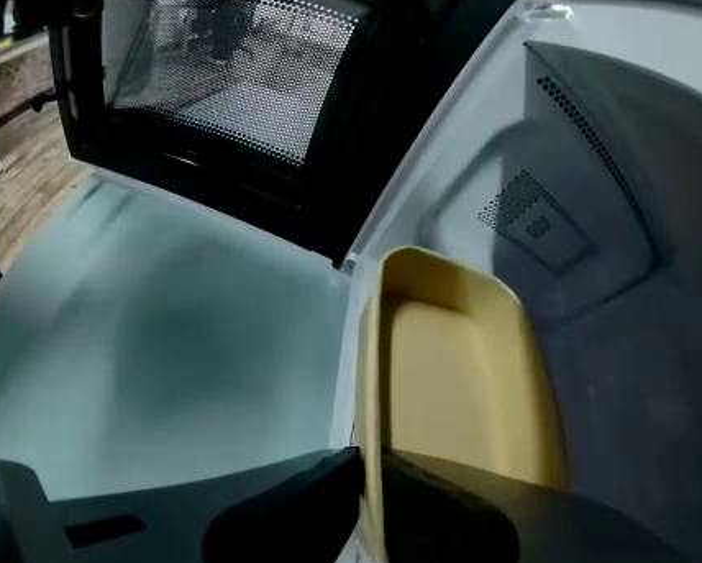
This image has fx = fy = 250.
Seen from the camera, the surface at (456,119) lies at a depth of 127 mm.
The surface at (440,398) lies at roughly 122 mm from the camera.
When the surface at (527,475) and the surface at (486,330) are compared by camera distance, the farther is the surface at (486,330).
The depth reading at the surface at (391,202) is 188 mm.
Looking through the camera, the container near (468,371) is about 134 mm away.
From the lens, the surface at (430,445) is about 106 mm away.
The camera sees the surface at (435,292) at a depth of 153 mm.
